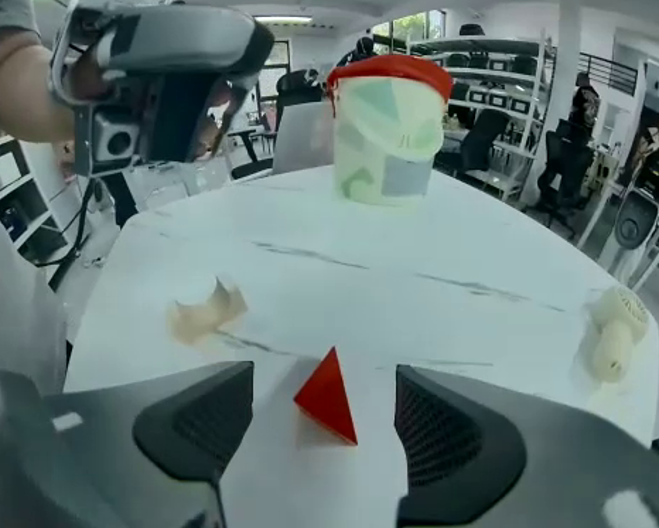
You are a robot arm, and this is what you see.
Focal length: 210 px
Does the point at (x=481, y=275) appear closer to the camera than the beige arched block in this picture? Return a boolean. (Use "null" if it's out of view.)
False
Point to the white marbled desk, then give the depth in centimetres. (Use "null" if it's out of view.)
(x=437, y=264), 23.2 centimeters
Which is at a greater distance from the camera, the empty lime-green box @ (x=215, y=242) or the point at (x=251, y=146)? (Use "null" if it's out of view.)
null
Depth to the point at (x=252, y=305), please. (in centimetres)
19.1
